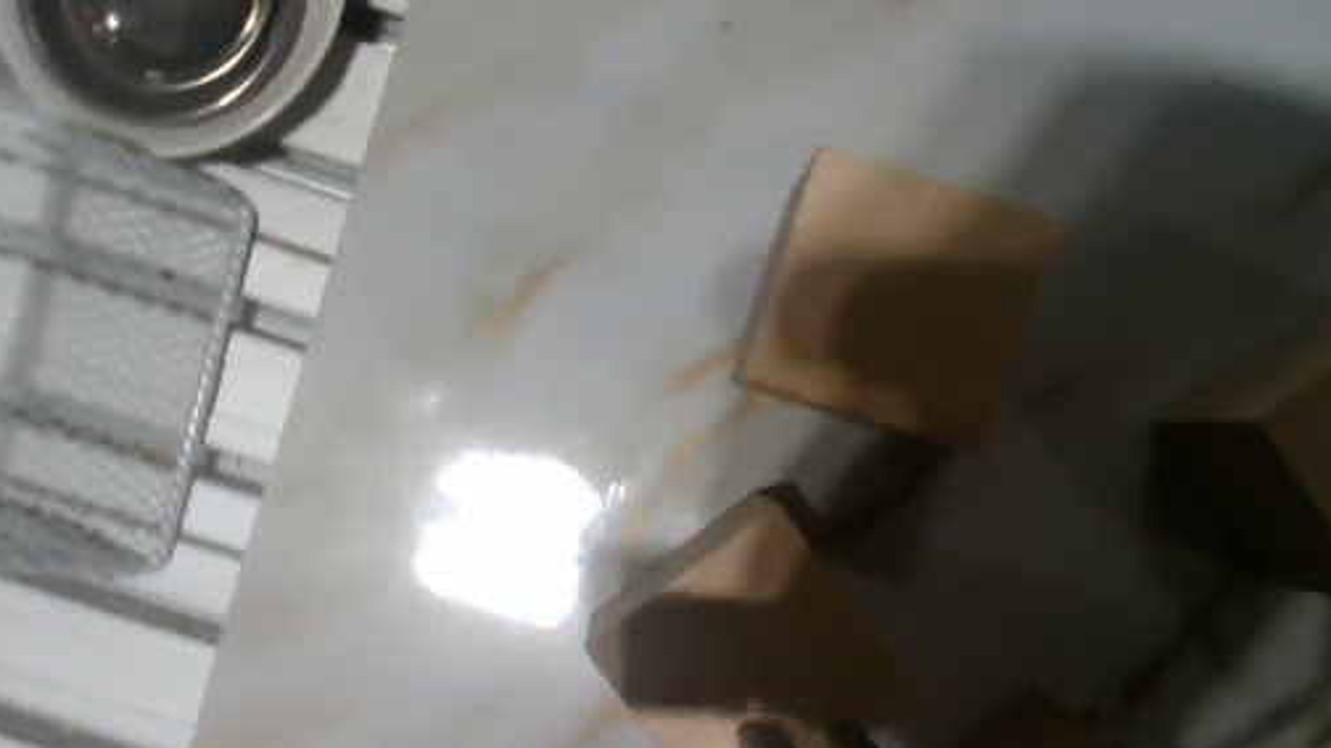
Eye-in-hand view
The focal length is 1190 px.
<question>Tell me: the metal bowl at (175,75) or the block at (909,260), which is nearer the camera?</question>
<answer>the block</answer>
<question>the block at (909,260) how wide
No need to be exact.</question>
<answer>6 cm</answer>
